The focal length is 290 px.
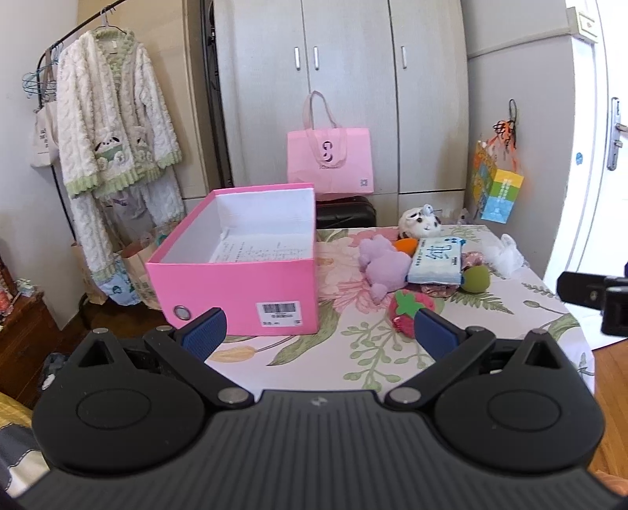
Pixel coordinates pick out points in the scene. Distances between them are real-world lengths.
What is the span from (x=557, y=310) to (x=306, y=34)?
3.772 ft

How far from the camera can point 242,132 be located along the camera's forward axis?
1084 millimetres

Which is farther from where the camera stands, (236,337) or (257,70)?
(257,70)

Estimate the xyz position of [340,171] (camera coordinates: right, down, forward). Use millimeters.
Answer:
(83, -256, 1043)

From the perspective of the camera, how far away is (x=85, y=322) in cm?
119.0

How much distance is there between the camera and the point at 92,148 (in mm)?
715

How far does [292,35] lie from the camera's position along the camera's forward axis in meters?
0.919

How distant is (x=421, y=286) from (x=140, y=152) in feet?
3.537

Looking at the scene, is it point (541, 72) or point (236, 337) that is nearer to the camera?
point (236, 337)

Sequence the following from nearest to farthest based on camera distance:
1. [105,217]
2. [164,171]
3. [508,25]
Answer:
[508,25], [164,171], [105,217]

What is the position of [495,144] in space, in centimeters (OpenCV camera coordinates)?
(62.3, -34.1, 84.9)

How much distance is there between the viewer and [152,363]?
0.250ft

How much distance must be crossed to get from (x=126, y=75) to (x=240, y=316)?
108.0 centimetres

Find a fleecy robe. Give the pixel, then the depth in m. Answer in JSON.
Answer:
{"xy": [114, 125], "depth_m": 0.784}

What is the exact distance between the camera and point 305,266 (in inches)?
11.80

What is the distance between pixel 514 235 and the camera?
2.806 feet

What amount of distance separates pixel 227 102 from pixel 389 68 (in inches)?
25.87

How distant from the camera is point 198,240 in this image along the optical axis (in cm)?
46.7
